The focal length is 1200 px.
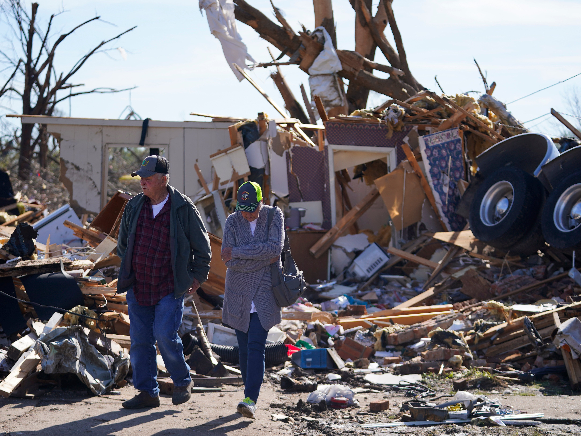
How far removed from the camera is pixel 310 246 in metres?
24.9

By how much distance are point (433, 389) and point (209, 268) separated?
3.30 m

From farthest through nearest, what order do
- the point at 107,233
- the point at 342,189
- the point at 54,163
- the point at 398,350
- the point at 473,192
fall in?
the point at 54,163 → the point at 342,189 → the point at 473,192 → the point at 107,233 → the point at 398,350

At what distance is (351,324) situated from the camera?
1641 cm

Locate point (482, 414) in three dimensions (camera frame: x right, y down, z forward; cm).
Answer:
(146, 150, 910)

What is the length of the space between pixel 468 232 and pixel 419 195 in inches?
114

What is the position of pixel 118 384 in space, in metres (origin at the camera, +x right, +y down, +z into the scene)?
(-1.49, 1.44, 10.37)

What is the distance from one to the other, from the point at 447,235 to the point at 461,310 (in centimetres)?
613

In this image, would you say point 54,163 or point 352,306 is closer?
point 352,306

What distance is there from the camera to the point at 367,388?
11.9m

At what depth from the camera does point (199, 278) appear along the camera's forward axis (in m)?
9.00

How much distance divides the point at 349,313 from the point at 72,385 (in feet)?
27.1

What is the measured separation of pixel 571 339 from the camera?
450 inches

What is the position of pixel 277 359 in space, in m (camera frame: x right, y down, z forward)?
(-0.14, 1.54, 13.06)

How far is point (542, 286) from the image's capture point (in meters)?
17.8

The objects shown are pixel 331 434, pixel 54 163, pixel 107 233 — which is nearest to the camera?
pixel 331 434

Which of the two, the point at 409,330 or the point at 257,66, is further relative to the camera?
the point at 257,66

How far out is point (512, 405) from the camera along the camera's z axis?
392 inches

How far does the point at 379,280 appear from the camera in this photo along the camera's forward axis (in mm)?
23125

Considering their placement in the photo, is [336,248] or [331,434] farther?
[336,248]

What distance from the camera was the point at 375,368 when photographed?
525 inches

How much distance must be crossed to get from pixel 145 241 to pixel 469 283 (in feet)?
35.1

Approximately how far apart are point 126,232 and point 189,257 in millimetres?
505
